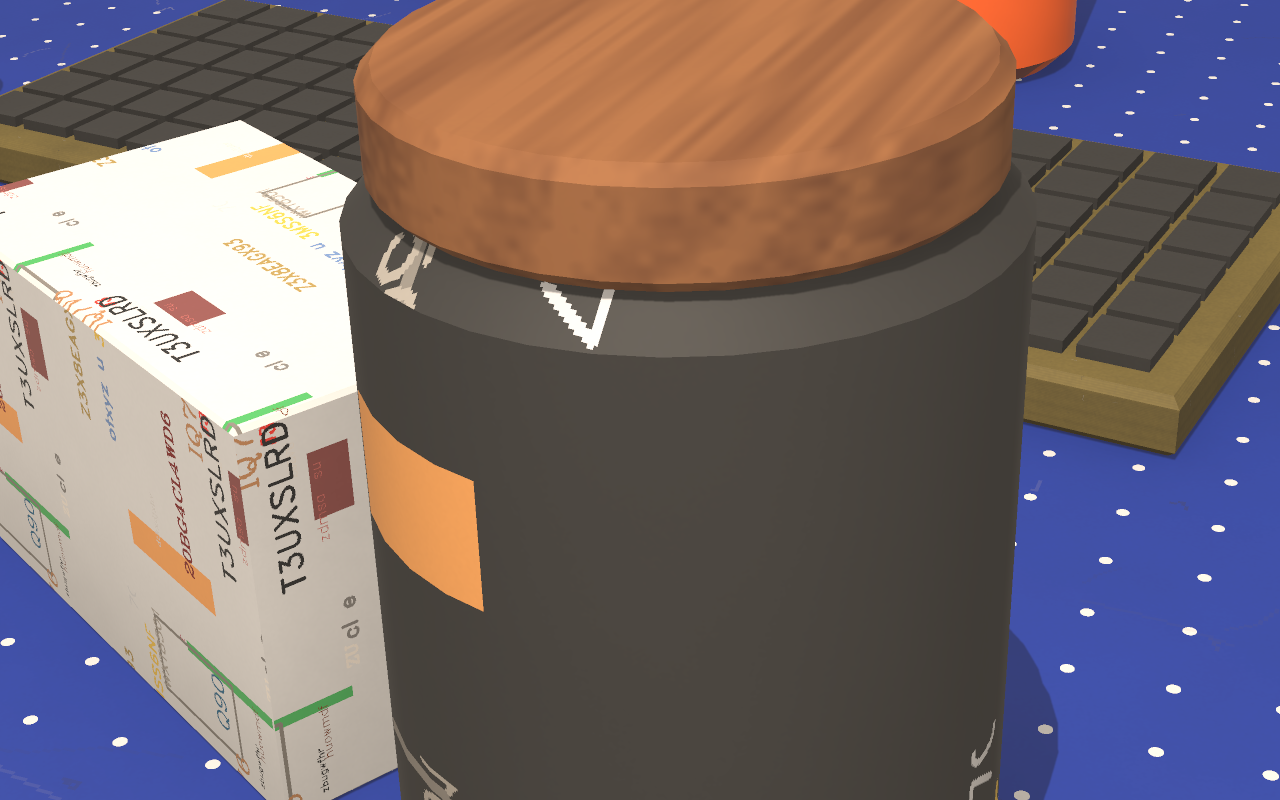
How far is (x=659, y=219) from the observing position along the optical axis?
0.711 feet

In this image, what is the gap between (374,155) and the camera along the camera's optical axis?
0.779 ft

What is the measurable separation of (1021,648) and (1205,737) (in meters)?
0.037

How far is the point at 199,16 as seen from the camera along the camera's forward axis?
65.0cm

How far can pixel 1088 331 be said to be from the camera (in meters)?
0.440

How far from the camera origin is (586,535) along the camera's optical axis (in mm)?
233

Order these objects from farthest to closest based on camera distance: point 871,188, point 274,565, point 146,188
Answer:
point 146,188 > point 274,565 > point 871,188

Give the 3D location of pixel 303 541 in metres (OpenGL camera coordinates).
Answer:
(-0.051, -0.021, -0.314)

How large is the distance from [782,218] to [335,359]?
0.386 ft

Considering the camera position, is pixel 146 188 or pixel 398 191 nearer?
pixel 398 191

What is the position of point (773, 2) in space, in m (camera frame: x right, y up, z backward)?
(0.017, 0.050, -0.262)

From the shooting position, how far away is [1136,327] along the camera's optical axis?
44.1 centimetres

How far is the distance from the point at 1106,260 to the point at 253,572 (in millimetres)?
237

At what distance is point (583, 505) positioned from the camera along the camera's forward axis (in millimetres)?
232

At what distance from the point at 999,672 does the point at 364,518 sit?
103mm

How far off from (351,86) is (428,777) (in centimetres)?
35.1

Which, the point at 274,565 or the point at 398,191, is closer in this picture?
the point at 398,191

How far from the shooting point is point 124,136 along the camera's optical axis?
560mm

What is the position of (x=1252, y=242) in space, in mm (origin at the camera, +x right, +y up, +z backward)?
(143, 37, -485)

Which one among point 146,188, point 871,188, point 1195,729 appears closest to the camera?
point 871,188

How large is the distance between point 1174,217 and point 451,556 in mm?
297

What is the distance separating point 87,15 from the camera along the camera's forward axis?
71.0cm

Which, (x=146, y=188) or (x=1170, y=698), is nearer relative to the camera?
(x=1170, y=698)
